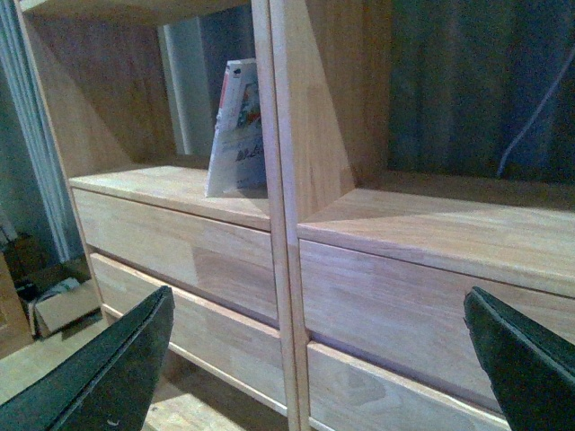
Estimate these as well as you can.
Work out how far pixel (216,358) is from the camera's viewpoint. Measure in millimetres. about 660 mm
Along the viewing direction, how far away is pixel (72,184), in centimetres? about 76.8 cm
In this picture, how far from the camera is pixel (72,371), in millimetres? about 67 mm
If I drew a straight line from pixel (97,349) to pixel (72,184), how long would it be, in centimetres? about 82.2 cm
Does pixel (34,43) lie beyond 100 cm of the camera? nope
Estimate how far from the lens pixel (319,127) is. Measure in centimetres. about 45.2 cm
